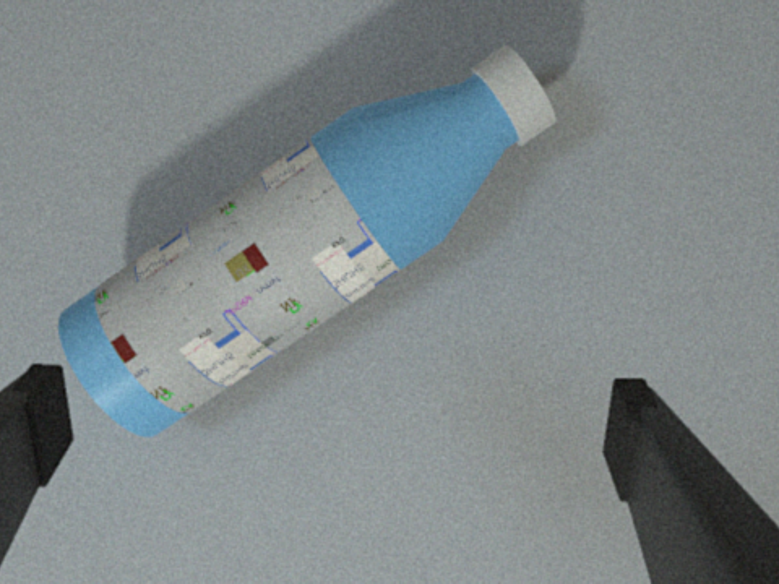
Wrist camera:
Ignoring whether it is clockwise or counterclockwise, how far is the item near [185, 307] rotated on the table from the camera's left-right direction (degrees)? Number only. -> 33
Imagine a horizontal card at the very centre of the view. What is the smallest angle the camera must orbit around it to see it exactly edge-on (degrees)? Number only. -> 75
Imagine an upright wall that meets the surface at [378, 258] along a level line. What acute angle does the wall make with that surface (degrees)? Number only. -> 26
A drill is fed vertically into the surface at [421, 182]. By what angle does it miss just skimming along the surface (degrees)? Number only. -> 51
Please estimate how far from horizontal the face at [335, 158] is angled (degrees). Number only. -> 16
